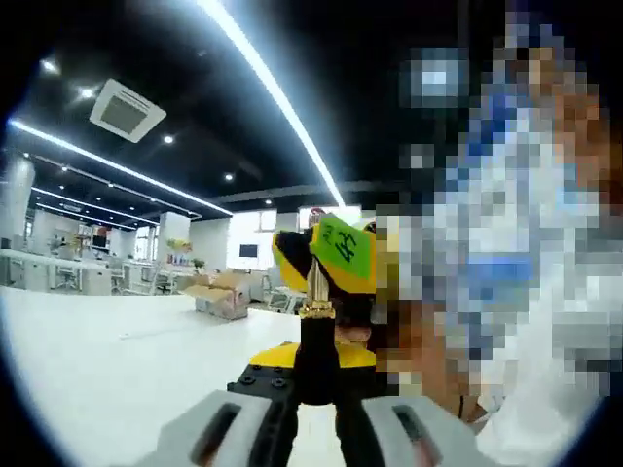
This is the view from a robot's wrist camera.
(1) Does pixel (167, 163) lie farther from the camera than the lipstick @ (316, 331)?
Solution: yes
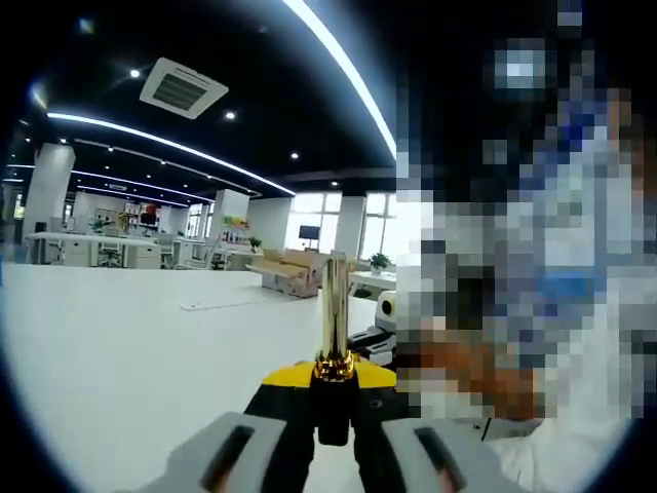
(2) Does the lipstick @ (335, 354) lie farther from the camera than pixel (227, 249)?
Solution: no
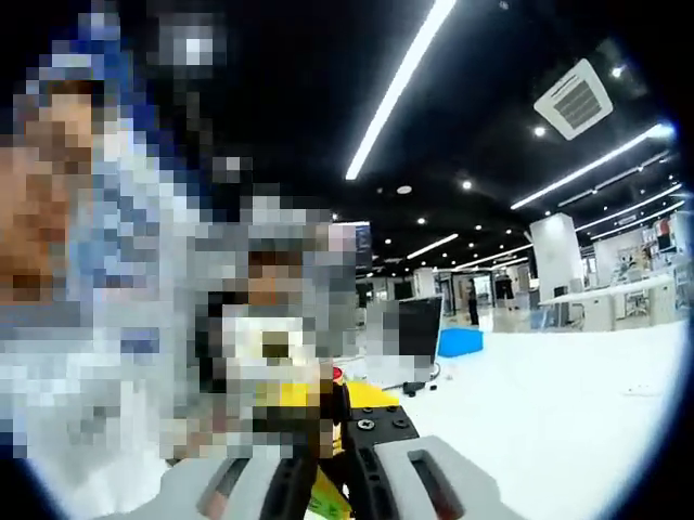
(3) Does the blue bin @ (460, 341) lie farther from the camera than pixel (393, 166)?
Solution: no
